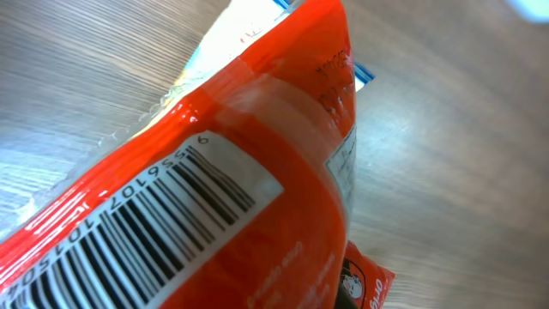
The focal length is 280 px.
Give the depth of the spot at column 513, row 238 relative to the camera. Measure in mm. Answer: Roughly 519 mm from the viewpoint.
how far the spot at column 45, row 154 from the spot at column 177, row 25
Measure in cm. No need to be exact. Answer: Just about 17 cm.
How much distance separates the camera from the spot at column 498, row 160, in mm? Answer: Roughly 410 mm.
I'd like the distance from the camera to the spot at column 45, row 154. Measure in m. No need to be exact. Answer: About 0.25 m.
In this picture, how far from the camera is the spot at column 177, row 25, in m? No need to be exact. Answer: 0.23 m.
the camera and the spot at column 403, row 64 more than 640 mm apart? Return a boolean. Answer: false
